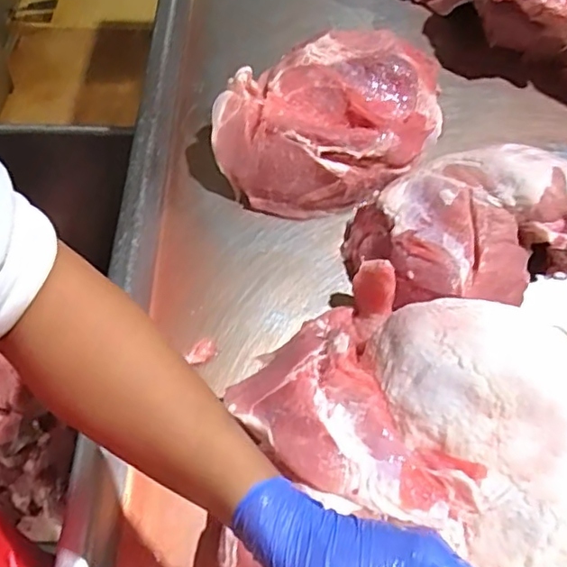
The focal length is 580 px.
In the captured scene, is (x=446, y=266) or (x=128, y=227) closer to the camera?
(x=446, y=266)

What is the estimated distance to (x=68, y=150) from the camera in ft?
3.51

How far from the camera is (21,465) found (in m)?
1.07

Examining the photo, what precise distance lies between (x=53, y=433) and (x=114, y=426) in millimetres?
821

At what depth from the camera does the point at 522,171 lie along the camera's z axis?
0.56 meters

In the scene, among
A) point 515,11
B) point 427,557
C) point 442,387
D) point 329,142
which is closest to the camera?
point 427,557

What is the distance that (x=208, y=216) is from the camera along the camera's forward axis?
68.3cm

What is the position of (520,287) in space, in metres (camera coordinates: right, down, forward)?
(0.236, 0.002, 0.577)

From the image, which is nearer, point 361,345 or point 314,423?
point 314,423

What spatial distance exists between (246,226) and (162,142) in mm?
159

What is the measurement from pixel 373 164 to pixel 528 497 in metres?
0.37

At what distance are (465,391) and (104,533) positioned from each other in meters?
0.32

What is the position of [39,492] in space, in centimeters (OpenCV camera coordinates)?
(-43.9, 37.2, 108.0)

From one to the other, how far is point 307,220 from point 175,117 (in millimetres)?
236

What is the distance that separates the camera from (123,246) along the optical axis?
62.6cm

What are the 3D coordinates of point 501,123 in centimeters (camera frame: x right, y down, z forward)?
(28.9, -21.3, 75.2)

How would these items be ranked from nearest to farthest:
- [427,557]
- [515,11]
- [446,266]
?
1. [427,557]
2. [446,266]
3. [515,11]

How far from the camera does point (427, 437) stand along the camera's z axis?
47.7cm

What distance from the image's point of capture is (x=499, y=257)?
1.827ft

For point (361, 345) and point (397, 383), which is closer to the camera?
point (397, 383)

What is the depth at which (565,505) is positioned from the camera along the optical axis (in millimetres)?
429

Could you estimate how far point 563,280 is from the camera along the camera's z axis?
63.6 centimetres

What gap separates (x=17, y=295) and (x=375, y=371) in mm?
296
